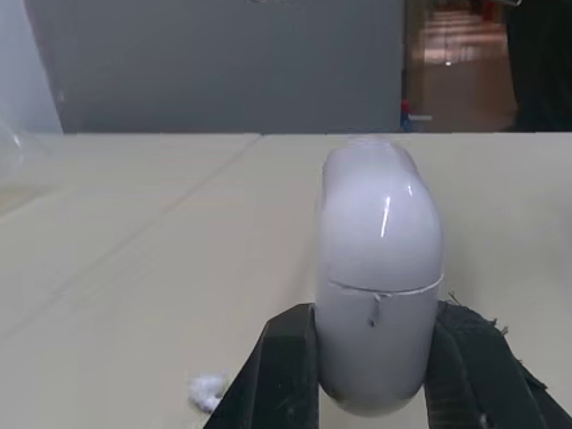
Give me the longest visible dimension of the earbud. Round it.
Roughly 2 inches
